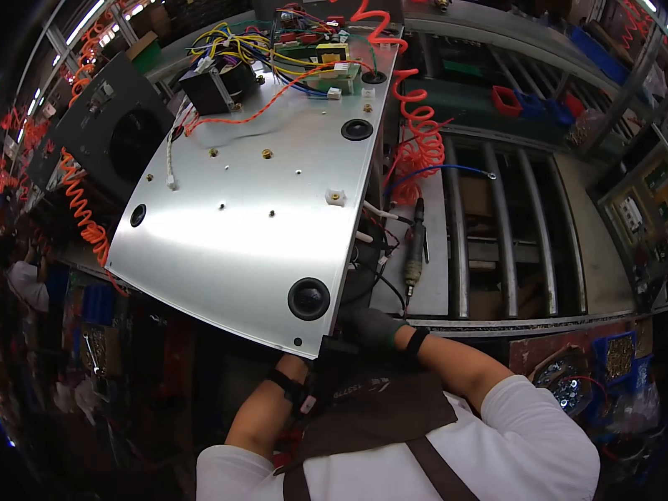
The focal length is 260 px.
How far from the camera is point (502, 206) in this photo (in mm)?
630

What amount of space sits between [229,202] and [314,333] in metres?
0.138

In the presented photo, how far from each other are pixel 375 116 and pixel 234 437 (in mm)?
447

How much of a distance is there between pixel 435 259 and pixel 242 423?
1.773 ft

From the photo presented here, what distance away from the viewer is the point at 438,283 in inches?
22.68

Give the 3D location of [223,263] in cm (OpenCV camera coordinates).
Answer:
(-9.0, 1.0, 19.6)

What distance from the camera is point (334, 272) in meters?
0.181

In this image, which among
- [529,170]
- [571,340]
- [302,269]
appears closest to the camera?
[302,269]

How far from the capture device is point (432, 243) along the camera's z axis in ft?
2.008

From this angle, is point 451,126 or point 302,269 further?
point 451,126

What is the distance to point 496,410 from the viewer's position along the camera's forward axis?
0.215 meters

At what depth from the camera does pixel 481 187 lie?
3.396 feet

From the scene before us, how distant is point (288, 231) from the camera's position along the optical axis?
0.197 m

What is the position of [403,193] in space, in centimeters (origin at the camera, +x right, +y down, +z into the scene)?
(17.1, -14.2, 61.1)

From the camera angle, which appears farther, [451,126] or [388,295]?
[451,126]

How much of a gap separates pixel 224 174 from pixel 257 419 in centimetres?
33.1

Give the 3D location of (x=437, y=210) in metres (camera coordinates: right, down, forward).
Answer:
(0.274, -0.106, 0.639)

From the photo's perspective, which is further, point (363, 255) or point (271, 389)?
point (363, 255)

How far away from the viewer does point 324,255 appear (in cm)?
18.5

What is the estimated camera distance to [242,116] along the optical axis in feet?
0.899

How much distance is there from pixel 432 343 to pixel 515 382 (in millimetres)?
167

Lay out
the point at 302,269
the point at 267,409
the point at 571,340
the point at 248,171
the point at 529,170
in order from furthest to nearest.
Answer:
the point at 529,170 → the point at 571,340 → the point at 267,409 → the point at 248,171 → the point at 302,269

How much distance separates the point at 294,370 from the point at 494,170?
0.777m
